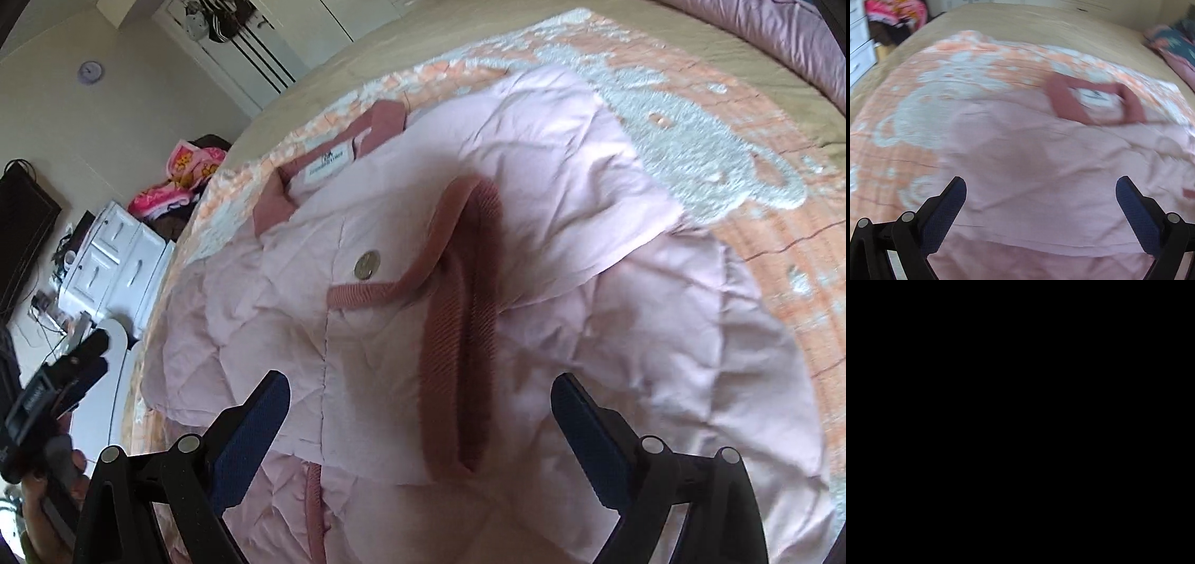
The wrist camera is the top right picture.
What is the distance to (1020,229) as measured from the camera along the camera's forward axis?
0.637 feet

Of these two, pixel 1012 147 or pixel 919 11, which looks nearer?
pixel 1012 147

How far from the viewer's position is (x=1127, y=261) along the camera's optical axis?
0.168 meters

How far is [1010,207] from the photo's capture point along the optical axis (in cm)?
20.7

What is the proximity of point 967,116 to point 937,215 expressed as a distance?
0.204 m

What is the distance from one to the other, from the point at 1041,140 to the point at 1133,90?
41.1 cm

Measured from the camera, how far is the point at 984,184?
0.717ft

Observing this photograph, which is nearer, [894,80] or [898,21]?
[894,80]

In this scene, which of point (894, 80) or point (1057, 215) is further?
point (894, 80)

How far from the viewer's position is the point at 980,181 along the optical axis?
220 millimetres

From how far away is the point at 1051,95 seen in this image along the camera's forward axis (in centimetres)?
34.3

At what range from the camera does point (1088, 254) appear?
7.01 inches

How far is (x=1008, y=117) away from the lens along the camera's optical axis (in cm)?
25.3

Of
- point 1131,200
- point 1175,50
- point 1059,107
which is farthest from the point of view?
point 1175,50

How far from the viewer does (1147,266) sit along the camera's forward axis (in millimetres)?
159

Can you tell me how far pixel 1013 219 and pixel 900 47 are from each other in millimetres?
713

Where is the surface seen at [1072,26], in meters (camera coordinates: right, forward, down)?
(0.274, 0.881, -0.655)

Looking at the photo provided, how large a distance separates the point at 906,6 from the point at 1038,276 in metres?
2.124

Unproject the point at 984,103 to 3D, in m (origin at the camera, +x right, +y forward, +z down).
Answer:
(-0.057, 0.269, -0.055)

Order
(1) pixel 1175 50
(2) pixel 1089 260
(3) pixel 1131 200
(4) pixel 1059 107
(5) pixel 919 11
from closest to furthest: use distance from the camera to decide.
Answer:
(3) pixel 1131 200, (2) pixel 1089 260, (4) pixel 1059 107, (1) pixel 1175 50, (5) pixel 919 11

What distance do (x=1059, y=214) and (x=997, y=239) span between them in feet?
0.255

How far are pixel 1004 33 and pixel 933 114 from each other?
0.504 m

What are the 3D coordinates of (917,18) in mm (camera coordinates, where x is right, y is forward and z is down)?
(-1098, 1328, -1181)
